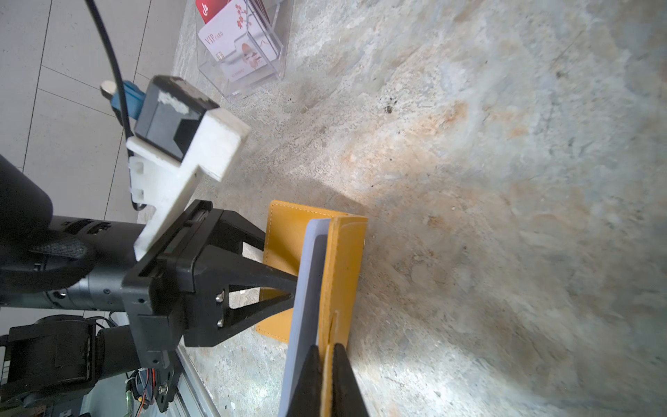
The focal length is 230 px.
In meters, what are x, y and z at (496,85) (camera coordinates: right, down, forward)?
(0.099, -0.074, 0.133)

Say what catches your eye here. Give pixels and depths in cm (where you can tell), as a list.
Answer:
- card holder (343, 260)
- marble tabletop (505, 181): 12.5 cm
- bluish-grey plastic sleeves (306, 281)

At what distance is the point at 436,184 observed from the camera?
146mm

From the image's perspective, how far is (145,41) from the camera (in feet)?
1.616

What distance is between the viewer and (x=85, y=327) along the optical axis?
30.2 centimetres

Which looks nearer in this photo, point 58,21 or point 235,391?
point 235,391

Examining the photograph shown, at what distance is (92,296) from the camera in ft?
0.455

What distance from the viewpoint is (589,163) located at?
0.353 ft

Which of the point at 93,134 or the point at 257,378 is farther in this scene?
the point at 93,134

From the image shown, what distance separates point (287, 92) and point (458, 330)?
24.5 cm

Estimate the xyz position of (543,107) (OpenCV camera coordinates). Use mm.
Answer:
(113, -56, 120)

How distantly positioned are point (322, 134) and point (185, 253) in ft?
0.463

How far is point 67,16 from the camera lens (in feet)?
1.367

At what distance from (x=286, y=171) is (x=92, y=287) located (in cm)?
16.1

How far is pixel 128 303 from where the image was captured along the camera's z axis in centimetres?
11.7

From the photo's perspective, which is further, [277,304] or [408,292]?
[277,304]

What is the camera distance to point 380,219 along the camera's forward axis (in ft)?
0.544

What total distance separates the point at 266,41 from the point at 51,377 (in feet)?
1.350
